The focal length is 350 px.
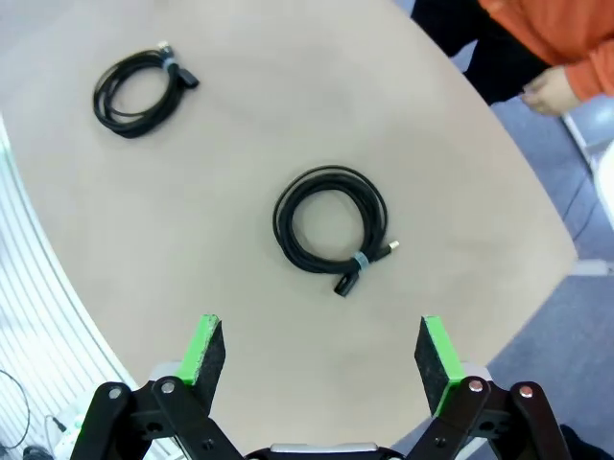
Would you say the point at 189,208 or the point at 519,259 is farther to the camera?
the point at 519,259

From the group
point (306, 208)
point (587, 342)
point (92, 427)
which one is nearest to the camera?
point (92, 427)

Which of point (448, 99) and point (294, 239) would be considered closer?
point (294, 239)

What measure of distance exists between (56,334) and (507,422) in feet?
2.231

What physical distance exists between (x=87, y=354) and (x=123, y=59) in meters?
0.482

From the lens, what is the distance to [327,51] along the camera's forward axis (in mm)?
418

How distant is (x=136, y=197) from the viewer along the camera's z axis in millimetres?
388

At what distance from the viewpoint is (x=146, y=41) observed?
402mm

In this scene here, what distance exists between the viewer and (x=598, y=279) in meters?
1.369

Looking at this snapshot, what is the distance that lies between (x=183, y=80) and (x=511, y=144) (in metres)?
0.455

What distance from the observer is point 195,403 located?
0.271 ft

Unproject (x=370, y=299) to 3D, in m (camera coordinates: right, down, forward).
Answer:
(0.072, 0.071, 0.400)

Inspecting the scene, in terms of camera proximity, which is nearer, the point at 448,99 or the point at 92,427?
the point at 92,427

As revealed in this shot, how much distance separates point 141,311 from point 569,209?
5.959ft

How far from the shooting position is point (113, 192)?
38.6 centimetres

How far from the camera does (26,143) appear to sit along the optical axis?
0.380m

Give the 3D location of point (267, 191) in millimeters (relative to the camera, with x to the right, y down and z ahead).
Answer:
(-48, -55, 400)

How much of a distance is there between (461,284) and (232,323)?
284 millimetres

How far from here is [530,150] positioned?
138.8cm

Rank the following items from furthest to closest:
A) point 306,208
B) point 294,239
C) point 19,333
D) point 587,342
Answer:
point 587,342 > point 19,333 > point 306,208 > point 294,239

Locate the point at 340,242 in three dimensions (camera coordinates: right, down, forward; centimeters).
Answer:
(3.6, 0.5, 40.2)

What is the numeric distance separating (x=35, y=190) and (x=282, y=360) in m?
0.409

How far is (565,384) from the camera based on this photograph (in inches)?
51.87
